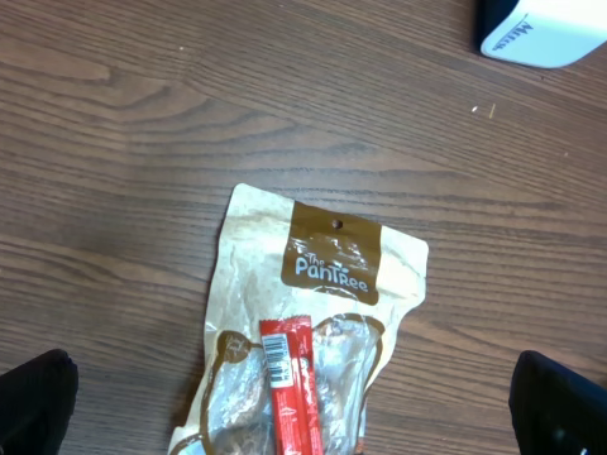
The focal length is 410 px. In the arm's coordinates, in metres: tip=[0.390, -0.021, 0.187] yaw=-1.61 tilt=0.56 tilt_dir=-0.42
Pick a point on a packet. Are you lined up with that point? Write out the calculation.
Packet: pixel (321, 269)
Going straight down, the gripper lands at: (223, 296)
Offset right in the image ≈ 0.065 m
Offset up in the image ≈ 0.018 m
Image right, in the arm's axes = (cos(yaw), sin(yaw)) = (cos(-1.61), sin(-1.61)) = (-0.039, -0.999)
Image up, in the arm's axes = (-sin(yaw), cos(yaw)) = (0.999, -0.039)
Move = offset right × image right + offset up × image up = 0.065 × (-0.039, -0.999) + 0.018 × (0.999, -0.039) = (0.015, -0.066) m
Goal = tip + move = (0.390, -0.021) + (0.015, -0.066) = (0.405, -0.087) m
Distance to move = √(0.015² + (-0.066)²) = 0.068 m
Lined up (within 0.02 m)? 0.068 ≥ 0.02, so no
